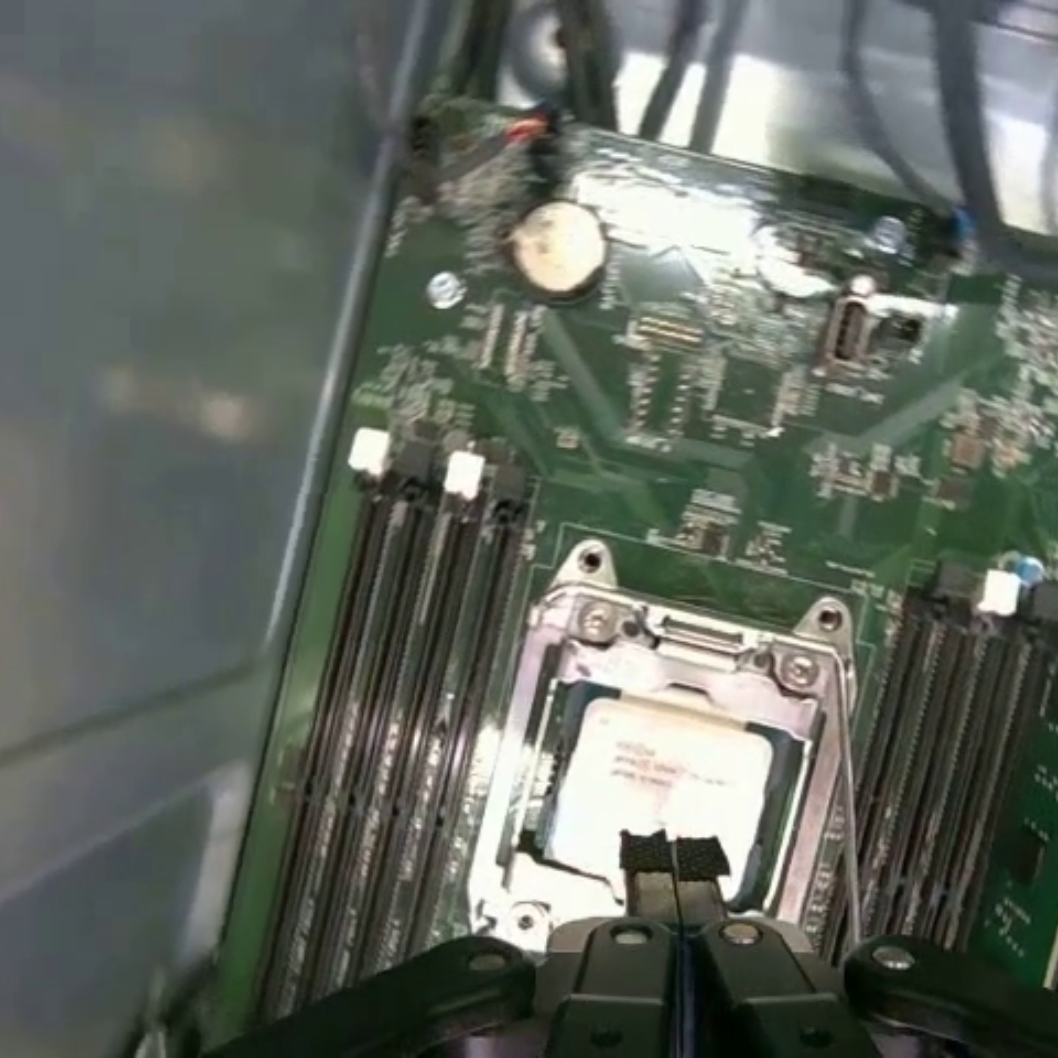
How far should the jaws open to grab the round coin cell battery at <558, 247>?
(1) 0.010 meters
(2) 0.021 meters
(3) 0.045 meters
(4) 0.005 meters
2
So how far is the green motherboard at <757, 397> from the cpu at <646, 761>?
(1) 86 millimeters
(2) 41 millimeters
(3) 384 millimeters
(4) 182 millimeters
1
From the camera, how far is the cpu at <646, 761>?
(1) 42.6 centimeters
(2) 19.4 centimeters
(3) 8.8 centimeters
2
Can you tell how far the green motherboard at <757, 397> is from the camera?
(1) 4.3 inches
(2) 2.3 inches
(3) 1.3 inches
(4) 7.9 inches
4
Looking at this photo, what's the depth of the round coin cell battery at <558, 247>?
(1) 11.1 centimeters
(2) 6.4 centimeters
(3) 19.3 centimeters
3
